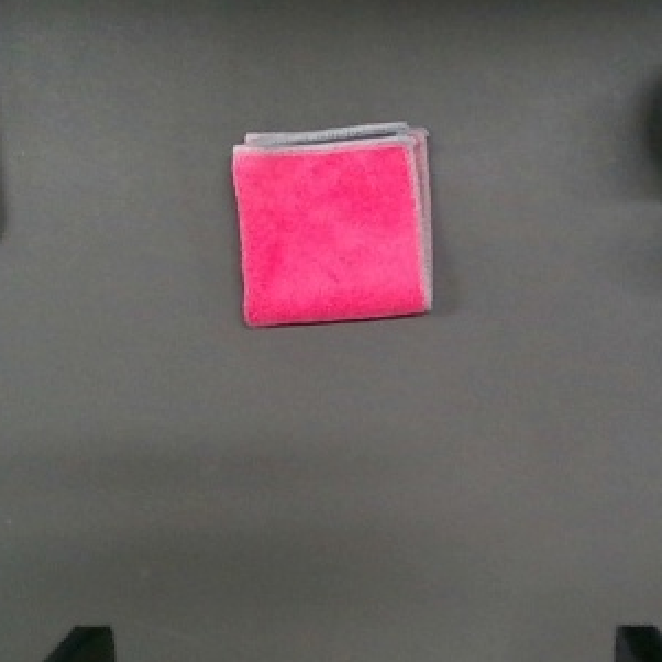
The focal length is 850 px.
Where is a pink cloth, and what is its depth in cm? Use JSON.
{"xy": [333, 234], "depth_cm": 54.0}
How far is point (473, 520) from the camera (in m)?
0.58
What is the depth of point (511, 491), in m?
0.58
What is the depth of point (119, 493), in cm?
59.1
